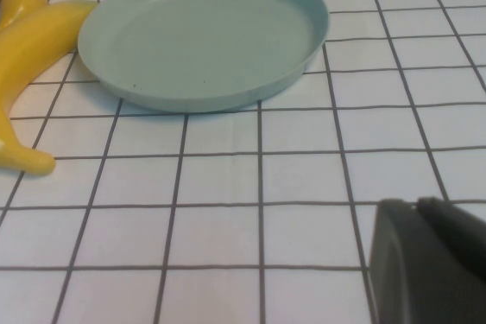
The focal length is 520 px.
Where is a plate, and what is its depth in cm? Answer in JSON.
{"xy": [205, 38], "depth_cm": 40.5}
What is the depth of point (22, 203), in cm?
29.8
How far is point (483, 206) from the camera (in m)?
0.276
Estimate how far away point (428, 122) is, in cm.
32.4
